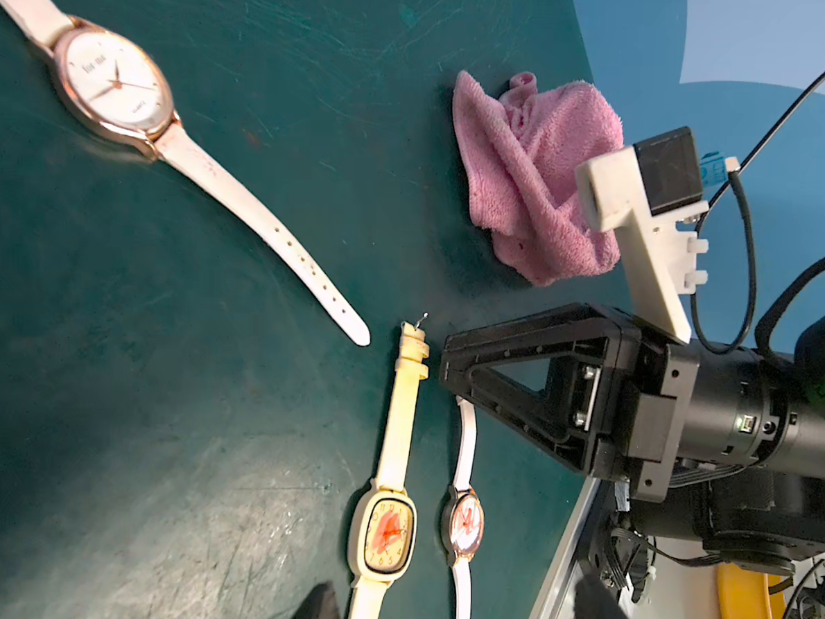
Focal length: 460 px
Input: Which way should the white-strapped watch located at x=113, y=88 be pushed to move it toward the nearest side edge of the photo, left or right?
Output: left
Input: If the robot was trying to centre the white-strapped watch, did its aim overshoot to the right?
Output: yes
